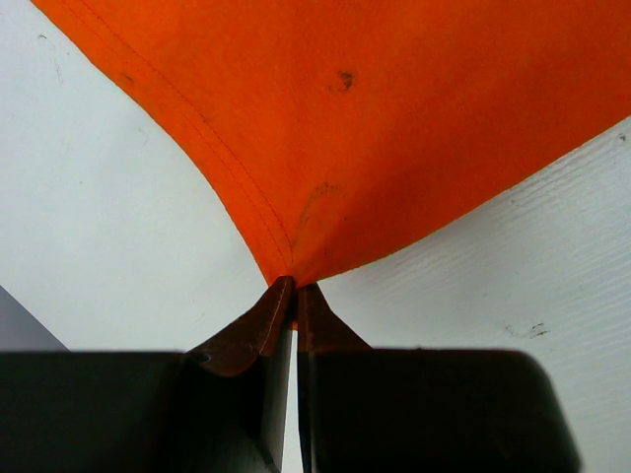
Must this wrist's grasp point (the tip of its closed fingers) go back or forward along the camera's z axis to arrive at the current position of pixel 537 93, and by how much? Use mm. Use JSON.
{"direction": "back", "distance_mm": 22}

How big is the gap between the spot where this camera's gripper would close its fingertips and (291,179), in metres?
0.049

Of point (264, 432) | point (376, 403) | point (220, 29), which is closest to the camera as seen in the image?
point (376, 403)

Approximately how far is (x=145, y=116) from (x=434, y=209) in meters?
0.141

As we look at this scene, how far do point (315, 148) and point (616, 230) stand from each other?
11.8 cm

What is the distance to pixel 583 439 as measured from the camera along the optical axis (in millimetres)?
184

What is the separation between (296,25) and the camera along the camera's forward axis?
140mm

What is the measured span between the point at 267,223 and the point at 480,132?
0.320ft

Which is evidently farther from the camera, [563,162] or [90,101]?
[90,101]

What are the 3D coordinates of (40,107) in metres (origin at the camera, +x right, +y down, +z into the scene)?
(-0.144, -0.072, 0.202)

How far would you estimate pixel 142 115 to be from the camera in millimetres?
185

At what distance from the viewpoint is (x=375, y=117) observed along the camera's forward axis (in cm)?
14.7

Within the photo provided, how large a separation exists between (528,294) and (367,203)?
3.10 inches

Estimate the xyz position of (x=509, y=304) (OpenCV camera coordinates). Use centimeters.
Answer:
(8.6, 2.7, 16.7)

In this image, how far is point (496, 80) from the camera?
5.08 inches

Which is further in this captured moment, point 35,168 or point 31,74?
point 35,168

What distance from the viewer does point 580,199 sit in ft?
0.462

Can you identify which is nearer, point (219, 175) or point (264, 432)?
point (264, 432)

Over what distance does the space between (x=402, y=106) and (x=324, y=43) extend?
3.7 centimetres

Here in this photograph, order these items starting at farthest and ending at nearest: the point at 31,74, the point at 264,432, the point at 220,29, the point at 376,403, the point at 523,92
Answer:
the point at 31,74 → the point at 220,29 → the point at 523,92 → the point at 264,432 → the point at 376,403

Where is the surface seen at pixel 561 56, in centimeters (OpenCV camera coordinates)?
(7.9, -5.9, 12.1)

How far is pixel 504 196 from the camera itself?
0.490ft

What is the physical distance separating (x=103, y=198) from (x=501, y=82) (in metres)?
0.205

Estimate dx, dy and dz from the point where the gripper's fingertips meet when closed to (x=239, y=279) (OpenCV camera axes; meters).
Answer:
(-0.034, 0.003, 0.061)

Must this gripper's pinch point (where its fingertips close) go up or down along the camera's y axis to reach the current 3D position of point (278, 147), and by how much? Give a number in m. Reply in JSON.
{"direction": "up", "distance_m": 0.058}

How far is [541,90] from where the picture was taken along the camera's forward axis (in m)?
0.127

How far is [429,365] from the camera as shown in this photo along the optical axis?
0.112 feet
